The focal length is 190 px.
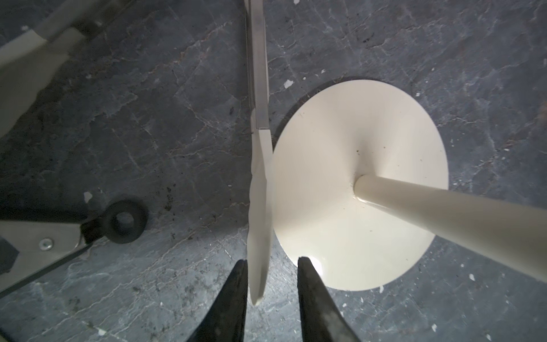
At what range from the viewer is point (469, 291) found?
157mm

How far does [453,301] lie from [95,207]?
0.869 feet

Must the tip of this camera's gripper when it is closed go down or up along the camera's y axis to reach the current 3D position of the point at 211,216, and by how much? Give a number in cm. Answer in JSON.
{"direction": "up", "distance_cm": 1.9}

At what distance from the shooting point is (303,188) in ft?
0.415

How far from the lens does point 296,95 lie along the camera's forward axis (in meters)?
0.126

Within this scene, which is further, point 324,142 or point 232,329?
point 324,142

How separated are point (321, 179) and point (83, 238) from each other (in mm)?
141

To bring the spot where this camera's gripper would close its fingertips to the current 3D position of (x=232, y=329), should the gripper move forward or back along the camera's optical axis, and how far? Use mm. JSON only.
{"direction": "back", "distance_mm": 33}

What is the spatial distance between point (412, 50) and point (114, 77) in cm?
19.6

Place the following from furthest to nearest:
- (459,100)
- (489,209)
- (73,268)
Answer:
(459,100)
(73,268)
(489,209)

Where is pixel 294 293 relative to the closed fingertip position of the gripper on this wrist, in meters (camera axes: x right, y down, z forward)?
(0.015, 0.033, 0.036)

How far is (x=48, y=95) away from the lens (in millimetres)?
103

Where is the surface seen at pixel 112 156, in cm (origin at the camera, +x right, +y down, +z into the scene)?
(-9.2, -0.3, 10.9)

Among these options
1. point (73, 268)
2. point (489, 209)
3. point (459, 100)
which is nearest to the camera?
point (489, 209)

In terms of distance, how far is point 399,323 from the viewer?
14.7cm

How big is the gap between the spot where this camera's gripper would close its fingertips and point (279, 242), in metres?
0.031

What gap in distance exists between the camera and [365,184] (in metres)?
0.120

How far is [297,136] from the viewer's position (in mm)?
124

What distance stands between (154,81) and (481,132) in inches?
9.45

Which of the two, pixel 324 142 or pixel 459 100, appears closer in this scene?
pixel 324 142

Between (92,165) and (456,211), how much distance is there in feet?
0.567

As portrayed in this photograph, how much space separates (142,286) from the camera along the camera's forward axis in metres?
0.115

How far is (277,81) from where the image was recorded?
0.404ft

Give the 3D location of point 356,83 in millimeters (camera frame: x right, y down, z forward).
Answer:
(56, -50, 128)

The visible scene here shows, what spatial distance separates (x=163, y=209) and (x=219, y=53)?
0.095 meters

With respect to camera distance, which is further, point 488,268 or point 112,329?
point 488,268

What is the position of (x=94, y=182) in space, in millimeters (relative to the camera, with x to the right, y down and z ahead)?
(-102, 10, 108)
